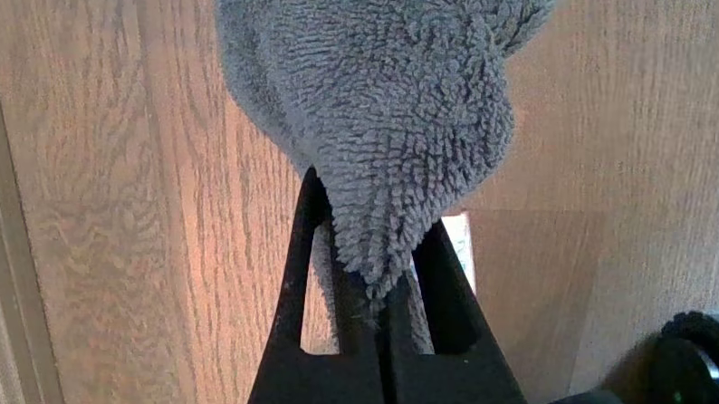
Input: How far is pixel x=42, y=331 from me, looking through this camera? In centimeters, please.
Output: The depth is 50.9 centimeters.
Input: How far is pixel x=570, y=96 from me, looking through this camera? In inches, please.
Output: 18.5 inches from the camera.
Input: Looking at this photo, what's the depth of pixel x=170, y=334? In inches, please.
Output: About 20.8 inches from the camera.
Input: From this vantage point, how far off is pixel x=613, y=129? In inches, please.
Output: I'd estimate 19.0 inches.
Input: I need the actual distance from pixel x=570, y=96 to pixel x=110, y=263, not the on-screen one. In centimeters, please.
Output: It's about 40.4 centimeters.
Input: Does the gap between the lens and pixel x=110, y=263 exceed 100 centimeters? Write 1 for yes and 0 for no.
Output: 0
